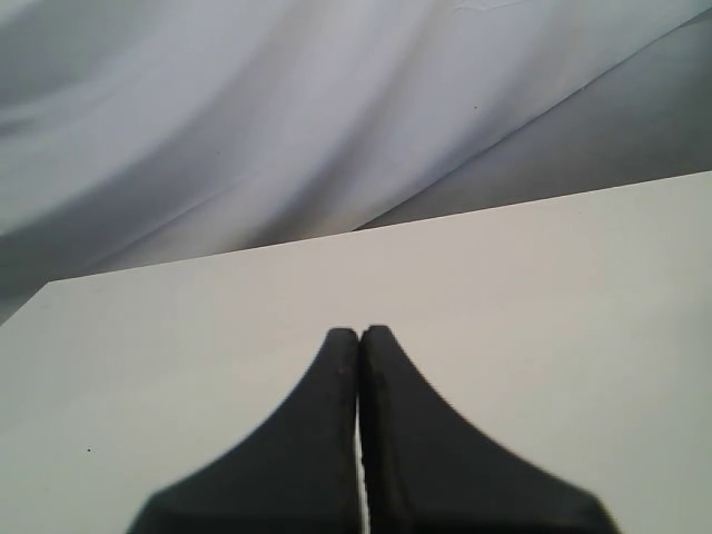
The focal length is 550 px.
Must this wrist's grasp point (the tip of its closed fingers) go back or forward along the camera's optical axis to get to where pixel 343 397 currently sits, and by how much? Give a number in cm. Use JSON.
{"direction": "back", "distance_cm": 3.5}

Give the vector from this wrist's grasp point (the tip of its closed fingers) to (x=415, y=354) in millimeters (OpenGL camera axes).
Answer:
(50, -62, -340)

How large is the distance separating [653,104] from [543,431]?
77.4 centimetres

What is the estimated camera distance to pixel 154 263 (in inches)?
40.62

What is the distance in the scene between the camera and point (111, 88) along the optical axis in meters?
0.88

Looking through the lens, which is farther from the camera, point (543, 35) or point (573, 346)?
point (543, 35)

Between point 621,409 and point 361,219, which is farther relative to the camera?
point 361,219

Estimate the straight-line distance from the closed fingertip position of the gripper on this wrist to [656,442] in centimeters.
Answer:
29.6

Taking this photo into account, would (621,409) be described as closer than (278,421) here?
No

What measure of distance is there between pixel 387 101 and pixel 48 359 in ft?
2.03

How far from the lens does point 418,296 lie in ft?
1.78

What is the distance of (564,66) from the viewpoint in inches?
35.63

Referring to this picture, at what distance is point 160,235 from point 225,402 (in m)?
0.62

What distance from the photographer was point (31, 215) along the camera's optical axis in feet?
3.08

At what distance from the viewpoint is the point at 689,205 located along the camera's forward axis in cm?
60.2

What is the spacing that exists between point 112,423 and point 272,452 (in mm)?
458

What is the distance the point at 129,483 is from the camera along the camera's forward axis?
39.8cm

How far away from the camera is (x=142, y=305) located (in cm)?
65.1

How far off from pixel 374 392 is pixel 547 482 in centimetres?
3.4

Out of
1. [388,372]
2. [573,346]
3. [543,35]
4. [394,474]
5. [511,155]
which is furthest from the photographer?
[511,155]

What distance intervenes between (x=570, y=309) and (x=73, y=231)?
840 mm

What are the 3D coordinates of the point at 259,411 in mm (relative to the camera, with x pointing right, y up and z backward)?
(-76, -135, -439)

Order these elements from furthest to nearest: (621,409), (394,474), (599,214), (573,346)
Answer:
(599,214), (573,346), (621,409), (394,474)

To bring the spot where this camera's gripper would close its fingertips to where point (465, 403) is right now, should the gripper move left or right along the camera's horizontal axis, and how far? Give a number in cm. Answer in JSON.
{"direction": "right", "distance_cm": 7.9}

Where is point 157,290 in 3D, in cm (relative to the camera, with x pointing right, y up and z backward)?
(-24.3, -6.0, -67.8)

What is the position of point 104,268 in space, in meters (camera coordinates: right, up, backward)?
(-0.464, -0.048, -1.022)

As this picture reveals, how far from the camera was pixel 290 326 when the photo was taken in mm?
542
